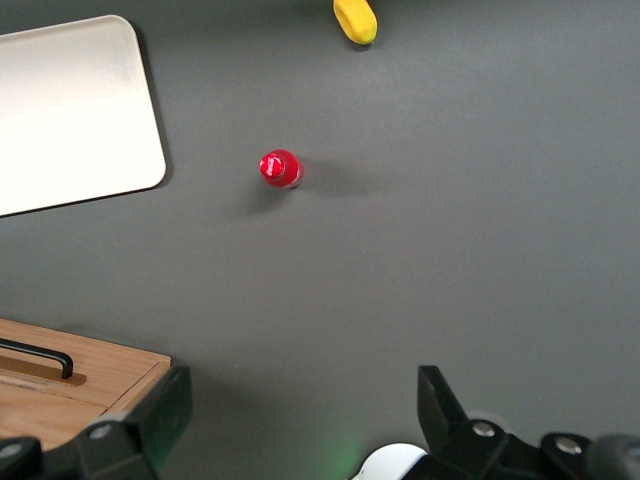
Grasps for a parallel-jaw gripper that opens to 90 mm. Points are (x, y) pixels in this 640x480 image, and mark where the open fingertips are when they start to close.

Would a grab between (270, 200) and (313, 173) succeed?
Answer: No

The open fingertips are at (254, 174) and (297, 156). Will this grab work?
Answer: Yes

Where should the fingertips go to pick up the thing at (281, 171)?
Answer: [[267, 191], [291, 150]]

